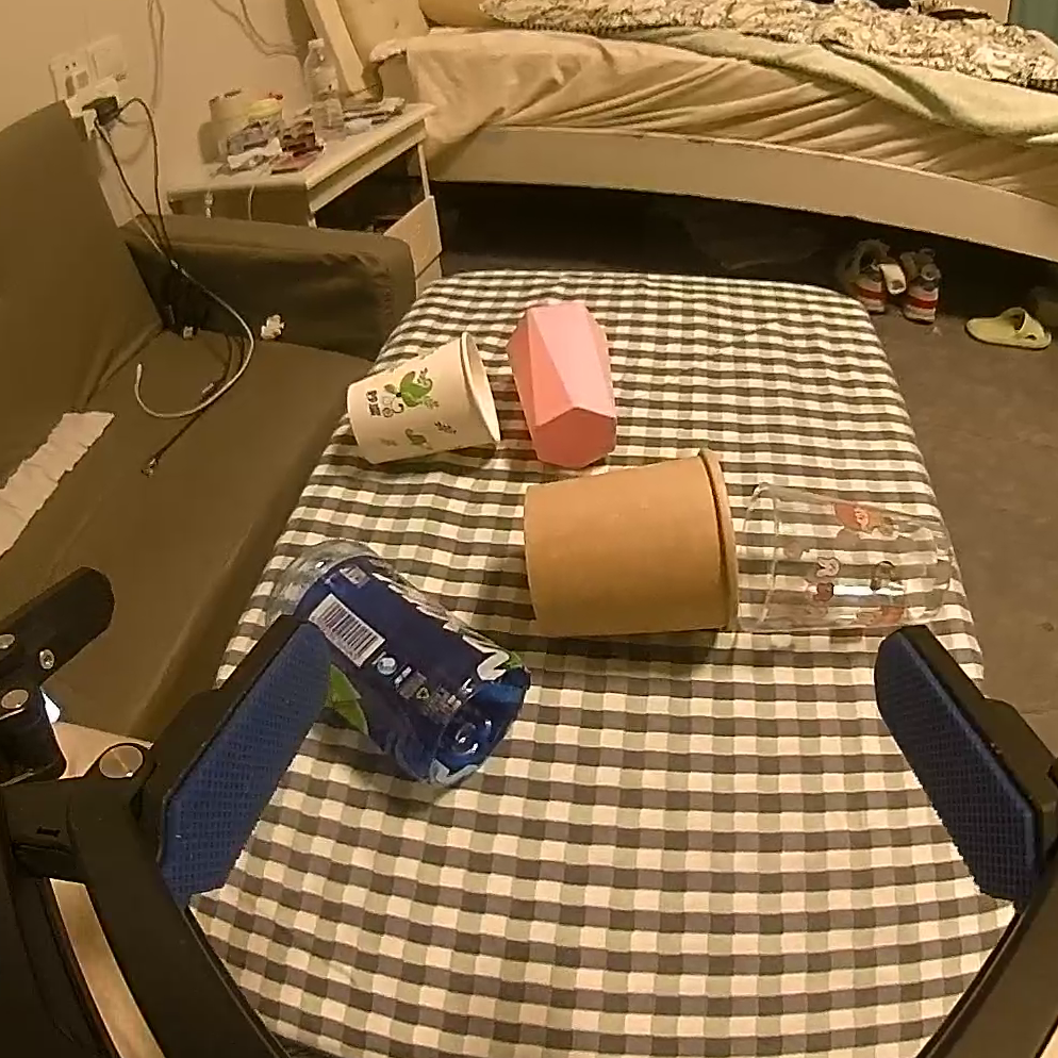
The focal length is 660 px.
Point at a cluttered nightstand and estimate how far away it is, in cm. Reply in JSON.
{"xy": [336, 193], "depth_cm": 109.0}
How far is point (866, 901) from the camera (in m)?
0.207
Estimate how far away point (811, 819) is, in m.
0.239
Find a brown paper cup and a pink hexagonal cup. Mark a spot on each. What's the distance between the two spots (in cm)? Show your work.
Brown paper cup: at (620, 548), depth ≈ 27.0 cm
Pink hexagonal cup: at (561, 361), depth ≈ 39.0 cm
Offset in the image plane ≈ 9.6 cm
Depth offset = 39.0 - 27.0 = 12.0 cm
Total distance = sqrt(offset in the image plane^2 + depth offset^2) = sqrt(9.6^2 + 12.0^2) = 15.4 cm
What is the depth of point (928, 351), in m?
1.354
